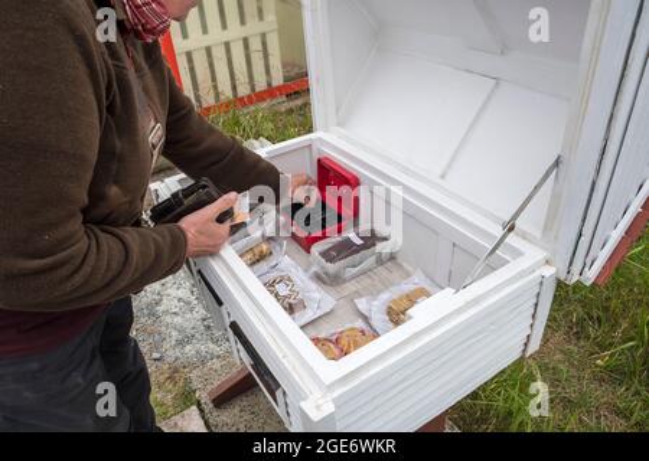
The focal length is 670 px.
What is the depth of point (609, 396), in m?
2.035
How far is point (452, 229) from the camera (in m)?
1.577
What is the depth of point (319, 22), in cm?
176.9
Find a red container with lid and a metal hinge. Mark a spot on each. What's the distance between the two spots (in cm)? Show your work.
Red container with lid: pixel (326, 205), depth: about 191.8 cm
Metal hinge: pixel (511, 224), depth: about 142.6 cm
Offset in the image plane: about 39.7 cm
Depth offset = 191.8 - 142.6 = 49.2 cm
Total distance = sqrt(offset in the image plane^2 + depth offset^2) = sqrt(39.7^2 + 49.2^2) = 63.2 cm
